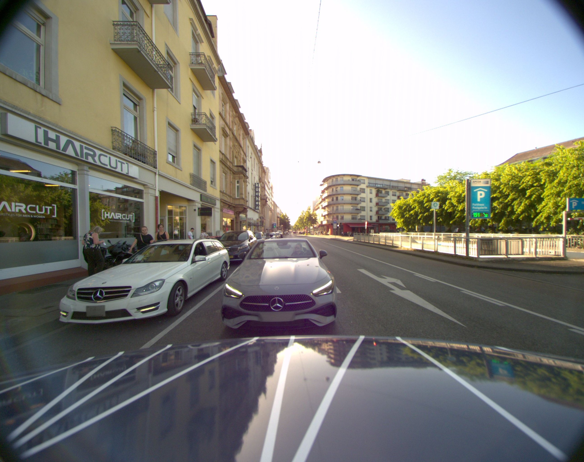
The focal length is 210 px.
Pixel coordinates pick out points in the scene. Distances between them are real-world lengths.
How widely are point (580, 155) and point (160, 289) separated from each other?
23595mm

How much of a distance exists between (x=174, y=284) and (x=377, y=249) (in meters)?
16.5

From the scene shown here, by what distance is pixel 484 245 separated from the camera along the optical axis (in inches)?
374

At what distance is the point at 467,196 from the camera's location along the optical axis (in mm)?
10232

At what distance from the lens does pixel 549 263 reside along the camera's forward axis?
915 centimetres

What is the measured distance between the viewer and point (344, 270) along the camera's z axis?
856cm

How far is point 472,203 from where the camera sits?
33.6 ft

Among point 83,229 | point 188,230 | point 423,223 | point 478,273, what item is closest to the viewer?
point 83,229

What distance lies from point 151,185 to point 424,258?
15.1 m

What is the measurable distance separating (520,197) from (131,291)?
26715mm

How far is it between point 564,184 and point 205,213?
972 inches

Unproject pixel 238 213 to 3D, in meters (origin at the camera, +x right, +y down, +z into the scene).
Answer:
(-6.76, -2.39, 25.38)

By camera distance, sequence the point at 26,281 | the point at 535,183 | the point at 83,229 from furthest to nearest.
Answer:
the point at 535,183
the point at 83,229
the point at 26,281

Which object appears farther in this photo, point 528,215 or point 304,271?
point 528,215

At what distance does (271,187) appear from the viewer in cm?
7061

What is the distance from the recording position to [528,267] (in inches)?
330

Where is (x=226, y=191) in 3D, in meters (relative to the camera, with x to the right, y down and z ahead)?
(-6.88, -4.35, 21.33)

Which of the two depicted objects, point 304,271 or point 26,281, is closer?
point 304,271

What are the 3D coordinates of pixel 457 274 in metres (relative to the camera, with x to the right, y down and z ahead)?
(6.36, 1.59, 7.93)

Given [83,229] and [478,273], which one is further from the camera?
[478,273]

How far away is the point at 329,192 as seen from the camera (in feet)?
213

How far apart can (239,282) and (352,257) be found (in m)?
10.3

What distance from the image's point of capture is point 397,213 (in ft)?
108
